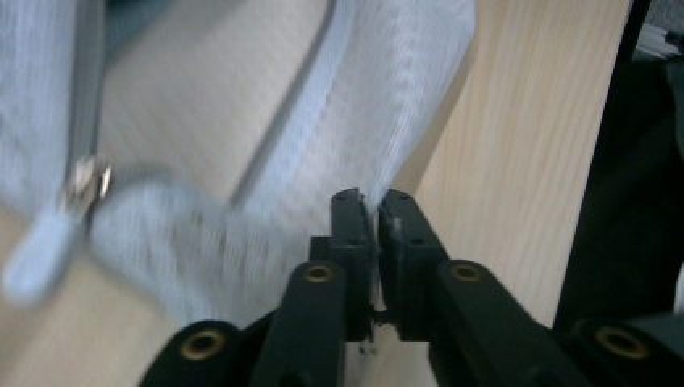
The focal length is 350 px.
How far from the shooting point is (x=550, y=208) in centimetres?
12.5

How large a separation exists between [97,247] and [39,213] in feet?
0.067

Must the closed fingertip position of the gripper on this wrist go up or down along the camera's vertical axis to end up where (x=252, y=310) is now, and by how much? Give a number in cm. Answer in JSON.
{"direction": "down", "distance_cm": 2.4}

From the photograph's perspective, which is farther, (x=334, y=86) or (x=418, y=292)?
(x=334, y=86)

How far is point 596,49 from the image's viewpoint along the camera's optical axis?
144 millimetres

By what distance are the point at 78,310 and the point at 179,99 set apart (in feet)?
0.253

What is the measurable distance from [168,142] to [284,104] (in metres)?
0.039

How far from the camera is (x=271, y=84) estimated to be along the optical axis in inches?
4.80

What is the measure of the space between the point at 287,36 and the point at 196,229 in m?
0.078

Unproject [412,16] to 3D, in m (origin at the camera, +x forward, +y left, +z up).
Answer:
(0.120, -0.024, 0.061)

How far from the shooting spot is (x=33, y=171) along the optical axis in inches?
3.94

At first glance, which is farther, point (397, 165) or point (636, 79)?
point (636, 79)

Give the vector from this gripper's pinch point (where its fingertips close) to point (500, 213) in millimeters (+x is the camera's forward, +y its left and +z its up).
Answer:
(11, -47, 0)

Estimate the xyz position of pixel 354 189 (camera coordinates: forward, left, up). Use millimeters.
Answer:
(107, -4, 1)

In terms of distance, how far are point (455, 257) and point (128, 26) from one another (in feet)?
0.463

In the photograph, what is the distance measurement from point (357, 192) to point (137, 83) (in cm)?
8.7

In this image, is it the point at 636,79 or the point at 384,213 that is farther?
the point at 636,79

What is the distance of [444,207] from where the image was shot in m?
0.122

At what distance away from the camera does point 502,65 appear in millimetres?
139

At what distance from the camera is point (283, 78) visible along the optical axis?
123 millimetres

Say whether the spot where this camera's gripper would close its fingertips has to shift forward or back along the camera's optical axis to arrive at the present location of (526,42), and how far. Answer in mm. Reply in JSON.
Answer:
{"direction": "forward", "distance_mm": 30}

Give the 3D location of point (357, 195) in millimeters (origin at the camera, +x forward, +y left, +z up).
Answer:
(101, -4, -1)

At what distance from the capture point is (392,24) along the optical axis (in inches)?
4.73

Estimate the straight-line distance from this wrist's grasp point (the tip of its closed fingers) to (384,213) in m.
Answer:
0.022

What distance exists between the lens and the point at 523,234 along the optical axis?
0.122 m

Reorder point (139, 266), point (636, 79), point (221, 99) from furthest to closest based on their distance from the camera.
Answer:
point (636, 79) > point (221, 99) > point (139, 266)

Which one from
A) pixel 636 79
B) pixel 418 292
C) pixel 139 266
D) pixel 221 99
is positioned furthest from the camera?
pixel 636 79
